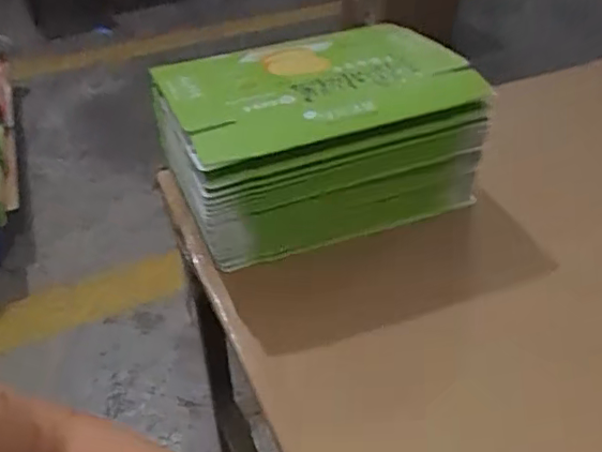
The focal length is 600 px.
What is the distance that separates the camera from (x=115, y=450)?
32.8cm

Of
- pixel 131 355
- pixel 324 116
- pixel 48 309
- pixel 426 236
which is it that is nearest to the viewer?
pixel 324 116

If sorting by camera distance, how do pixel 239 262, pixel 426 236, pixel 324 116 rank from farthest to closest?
pixel 426 236 → pixel 239 262 → pixel 324 116

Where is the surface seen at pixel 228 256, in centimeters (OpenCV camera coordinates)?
(-6.9, 2.9, 57.0)

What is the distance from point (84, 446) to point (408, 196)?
37.8 centimetres

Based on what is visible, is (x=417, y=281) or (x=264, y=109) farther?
(x=417, y=281)

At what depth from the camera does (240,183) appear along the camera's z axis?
52.0cm

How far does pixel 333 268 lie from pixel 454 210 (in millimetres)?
147

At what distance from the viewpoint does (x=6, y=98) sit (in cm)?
157.3

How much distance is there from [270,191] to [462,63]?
22.5 cm

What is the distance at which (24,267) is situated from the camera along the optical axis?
4.573ft

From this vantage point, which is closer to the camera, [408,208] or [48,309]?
[408,208]

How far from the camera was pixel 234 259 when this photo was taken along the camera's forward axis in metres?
0.573

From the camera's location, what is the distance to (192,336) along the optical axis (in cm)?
131.6

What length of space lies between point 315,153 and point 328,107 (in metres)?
0.044

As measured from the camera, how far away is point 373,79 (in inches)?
22.86

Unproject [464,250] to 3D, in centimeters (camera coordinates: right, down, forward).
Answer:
(19.4, 2.9, 71.4)

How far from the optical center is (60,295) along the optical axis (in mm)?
1456

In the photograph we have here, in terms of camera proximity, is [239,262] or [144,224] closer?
[239,262]

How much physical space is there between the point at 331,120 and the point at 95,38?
4.329 feet

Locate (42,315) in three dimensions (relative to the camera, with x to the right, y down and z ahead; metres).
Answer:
(-0.602, 0.208, 1.399)

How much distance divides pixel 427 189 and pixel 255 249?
0.180 meters

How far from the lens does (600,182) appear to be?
67.1 centimetres
